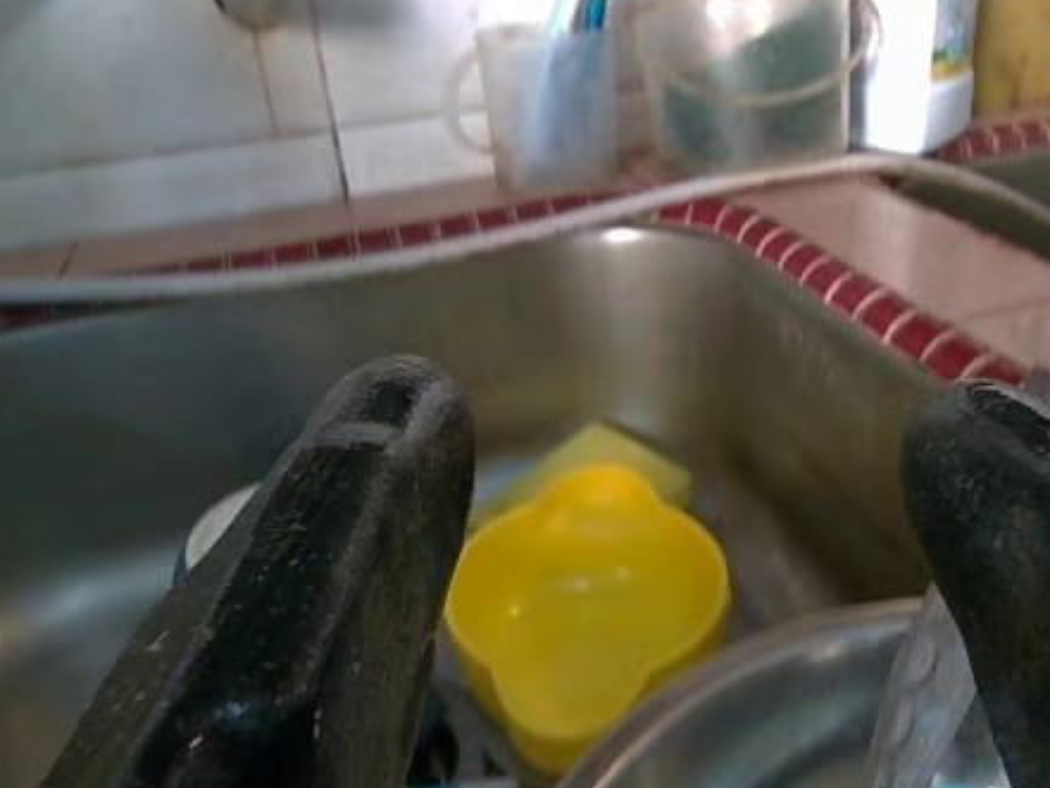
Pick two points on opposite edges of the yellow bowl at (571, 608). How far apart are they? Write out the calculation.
Actual size ≈ 10.9 cm
Opposite edges: (473, 689), (687, 515)
Size in pixels = √((687 − 473)² + (689 − 515)²) = 276 px
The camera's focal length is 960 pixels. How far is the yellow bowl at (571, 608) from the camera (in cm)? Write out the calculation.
Distance = focal length × actual size ÷ size in pixels = 960 × 10.9 ÷ 276 = 37.9 cm
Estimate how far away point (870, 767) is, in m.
0.153
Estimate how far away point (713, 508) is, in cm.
48.1
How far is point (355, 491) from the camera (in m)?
0.073
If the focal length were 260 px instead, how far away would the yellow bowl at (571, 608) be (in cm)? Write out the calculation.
Distance = focal length × actual size ÷ size in pixels = 260 × 10.9 ÷ 276 = 10.3 cm
